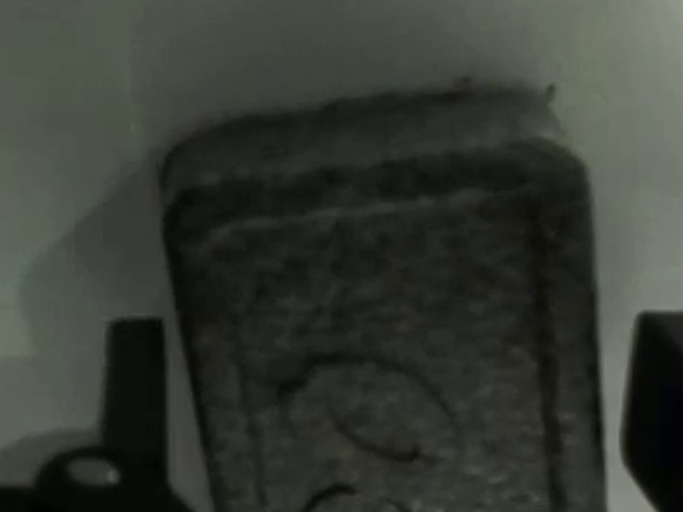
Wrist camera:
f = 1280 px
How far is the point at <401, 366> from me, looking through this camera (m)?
0.16 m
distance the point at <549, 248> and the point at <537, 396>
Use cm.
2 cm
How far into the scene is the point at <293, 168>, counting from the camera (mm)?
154 mm
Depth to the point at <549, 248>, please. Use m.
0.16 m
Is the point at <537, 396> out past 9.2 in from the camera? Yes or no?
no
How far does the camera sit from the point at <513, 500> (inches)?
7 in
